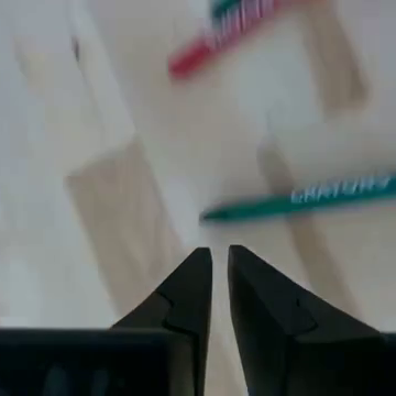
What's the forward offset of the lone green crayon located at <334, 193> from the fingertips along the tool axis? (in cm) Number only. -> 2.3
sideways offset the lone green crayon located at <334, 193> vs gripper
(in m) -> 0.042 right
